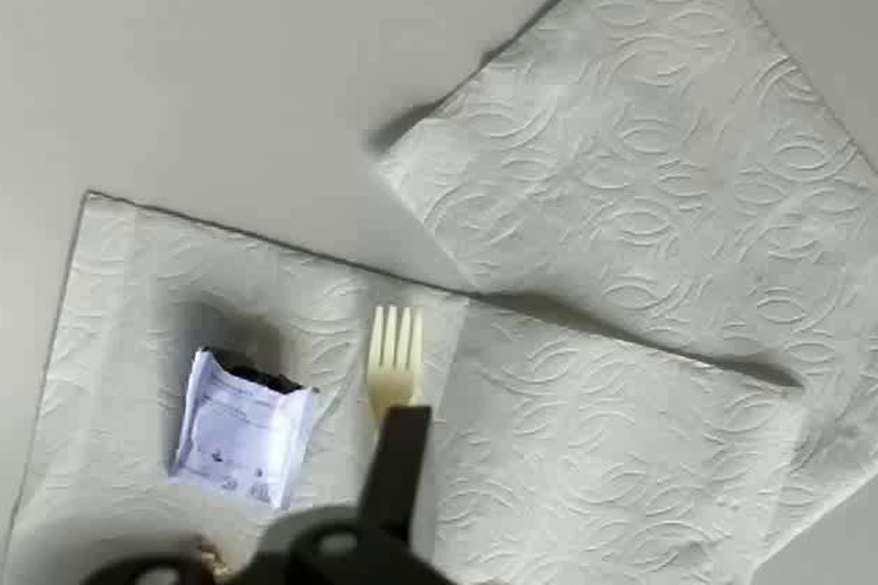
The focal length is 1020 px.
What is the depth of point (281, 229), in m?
0.472
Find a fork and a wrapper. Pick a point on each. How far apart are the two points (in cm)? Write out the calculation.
Fork: pixel (395, 352), depth ≈ 48.4 cm
Wrapper: pixel (242, 431), depth ≈ 46.9 cm
Difference across the image ≈ 7.7 cm
Depth difference = 48.4 - 46.9 = 1.5 cm
Straight-line distance = sqrt(difference across the image^2 + depth difference^2) = sqrt(7.7^2 + 1.5^2) = 7.8 cm
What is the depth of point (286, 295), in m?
0.477
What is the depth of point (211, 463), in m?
0.480
